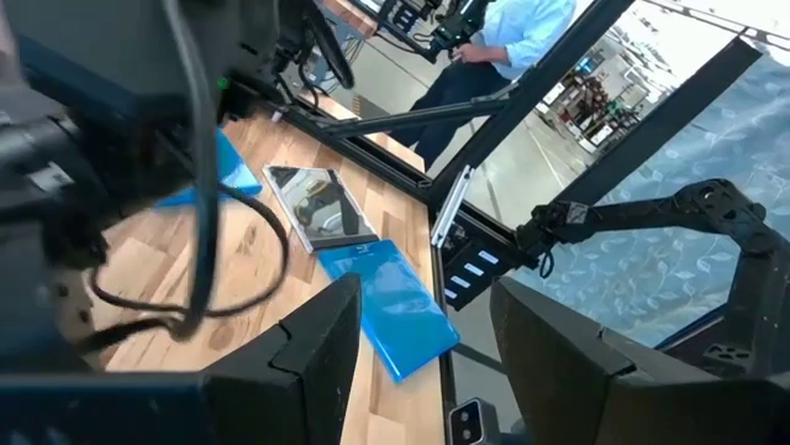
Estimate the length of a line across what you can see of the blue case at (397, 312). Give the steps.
Real size ≈ 18.1 cm
Endpoints: (356, 246), (428, 361)
Apparent size = √((428 − 356)² + (361 − 246)²) = 136 px
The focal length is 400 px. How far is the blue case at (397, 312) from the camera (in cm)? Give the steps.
Depth = focal length × real size / apparent size = 400 × 18.1 / 136 = 53.2 cm
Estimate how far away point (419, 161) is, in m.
0.906
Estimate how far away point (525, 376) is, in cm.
8.6
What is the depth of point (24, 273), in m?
0.135
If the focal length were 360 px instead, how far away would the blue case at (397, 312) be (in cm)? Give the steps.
Depth = focal length × real size / apparent size = 360 × 18.1 / 136 = 47.9 cm
